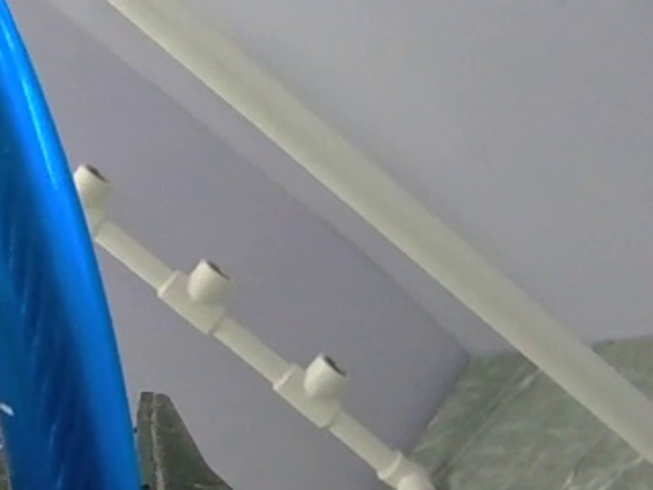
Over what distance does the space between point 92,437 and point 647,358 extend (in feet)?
2.50

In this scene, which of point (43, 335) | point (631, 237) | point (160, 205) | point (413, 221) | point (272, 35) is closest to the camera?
point (43, 335)

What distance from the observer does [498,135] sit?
2.387 ft

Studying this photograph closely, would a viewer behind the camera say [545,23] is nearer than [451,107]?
Yes

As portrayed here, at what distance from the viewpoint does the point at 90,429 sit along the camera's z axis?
3.20 inches

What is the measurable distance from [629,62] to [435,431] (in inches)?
20.14

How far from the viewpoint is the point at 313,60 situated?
2.605 ft

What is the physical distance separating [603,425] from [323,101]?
36.3cm

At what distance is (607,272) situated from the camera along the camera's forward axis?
78.0 centimetres

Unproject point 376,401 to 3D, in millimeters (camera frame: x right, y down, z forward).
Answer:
(51, 176, 1020)

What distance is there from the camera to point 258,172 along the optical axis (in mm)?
1017

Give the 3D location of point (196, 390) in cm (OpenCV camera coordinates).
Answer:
(-14.1, 15.8, 94.5)

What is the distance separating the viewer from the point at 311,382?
86.0cm

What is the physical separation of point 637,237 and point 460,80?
0.18 meters

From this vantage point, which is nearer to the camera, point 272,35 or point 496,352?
point 272,35

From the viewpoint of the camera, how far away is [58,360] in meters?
0.08

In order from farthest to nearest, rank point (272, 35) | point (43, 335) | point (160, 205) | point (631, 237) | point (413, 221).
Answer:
point (160, 205) > point (272, 35) > point (631, 237) > point (413, 221) > point (43, 335)

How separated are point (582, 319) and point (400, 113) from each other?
256 millimetres

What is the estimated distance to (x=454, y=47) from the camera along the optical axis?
676 millimetres

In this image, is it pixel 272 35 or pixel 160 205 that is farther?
pixel 160 205

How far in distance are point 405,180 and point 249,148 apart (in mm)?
214

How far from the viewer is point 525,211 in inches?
30.97

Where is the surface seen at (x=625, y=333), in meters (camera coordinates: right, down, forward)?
(0.253, 0.079, 0.835)
